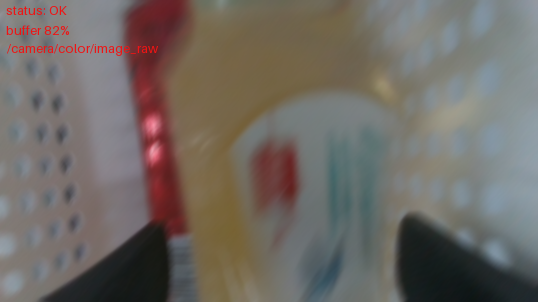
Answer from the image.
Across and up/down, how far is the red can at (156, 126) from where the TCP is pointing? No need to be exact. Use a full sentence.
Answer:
Aligning the claw with the red can at (156, 126) in the tool frame takes 7 cm left and 0 cm up.
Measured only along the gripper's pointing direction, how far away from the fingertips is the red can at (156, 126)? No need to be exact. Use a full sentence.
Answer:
Counting only the direction the gripper points, the red can at (156, 126) is ahead of the jaw tips by 11 cm.
